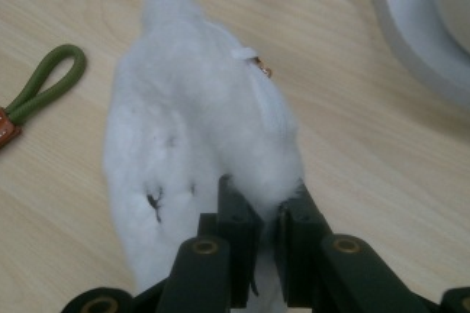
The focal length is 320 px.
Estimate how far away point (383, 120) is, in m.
0.194
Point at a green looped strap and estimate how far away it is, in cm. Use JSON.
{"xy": [29, 102], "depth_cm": 21.1}
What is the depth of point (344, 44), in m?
0.208
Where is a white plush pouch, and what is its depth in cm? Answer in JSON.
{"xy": [202, 126], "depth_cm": 10.6}
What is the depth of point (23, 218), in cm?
20.2
